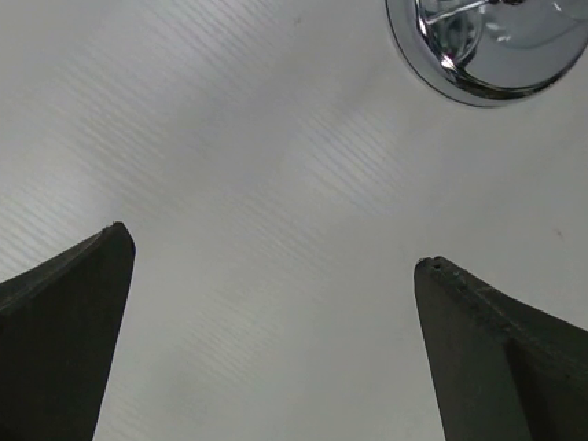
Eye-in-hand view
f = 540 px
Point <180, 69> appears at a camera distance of 29 cm.
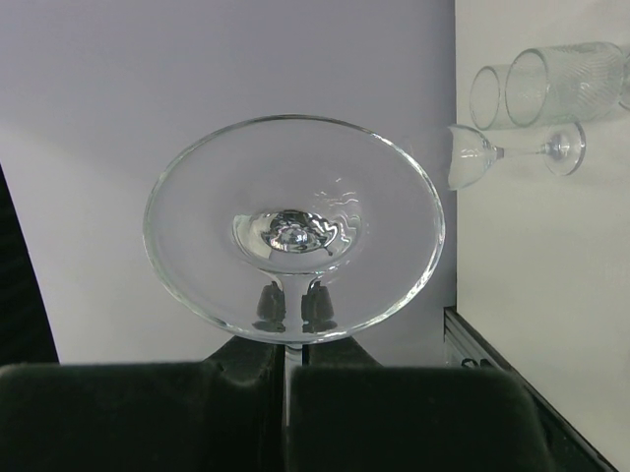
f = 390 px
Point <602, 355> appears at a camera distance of 44 cm.
